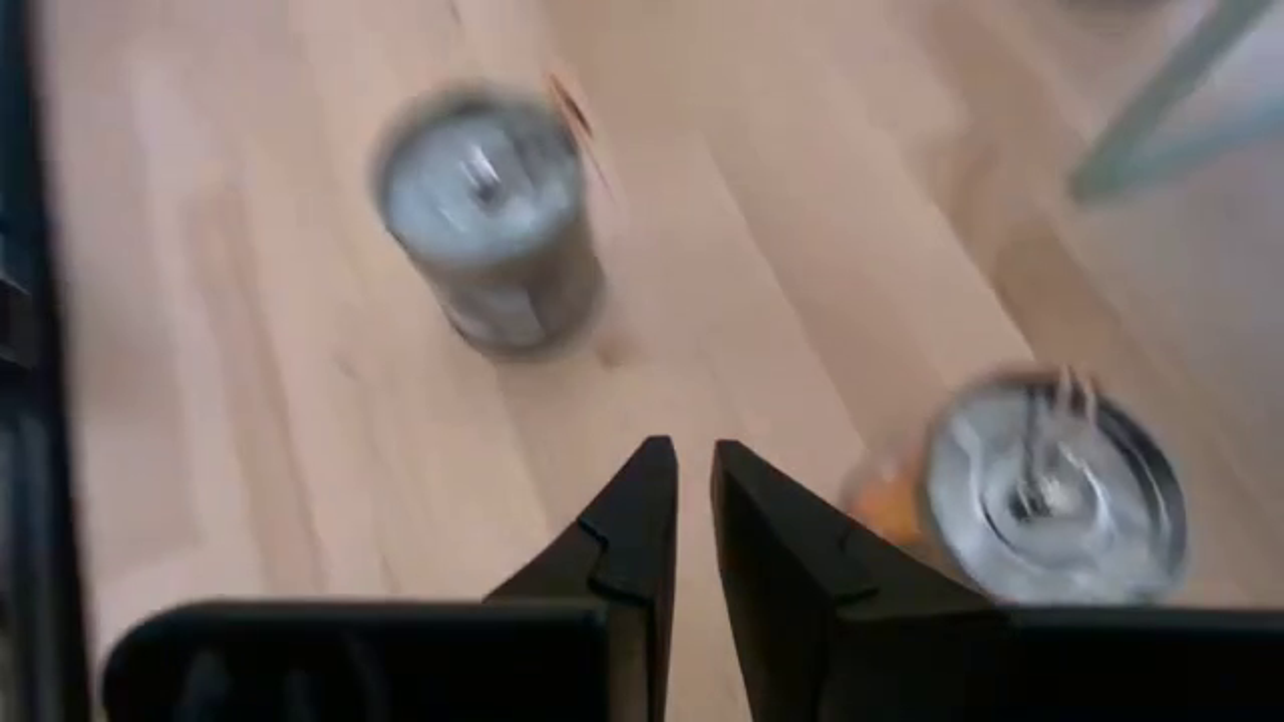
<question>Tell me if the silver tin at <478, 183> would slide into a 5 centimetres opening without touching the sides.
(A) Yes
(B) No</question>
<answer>(B)</answer>
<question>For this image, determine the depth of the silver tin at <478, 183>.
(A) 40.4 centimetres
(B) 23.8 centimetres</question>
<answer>(B)</answer>
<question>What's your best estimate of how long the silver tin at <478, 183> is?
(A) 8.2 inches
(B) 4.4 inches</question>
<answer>(B)</answer>
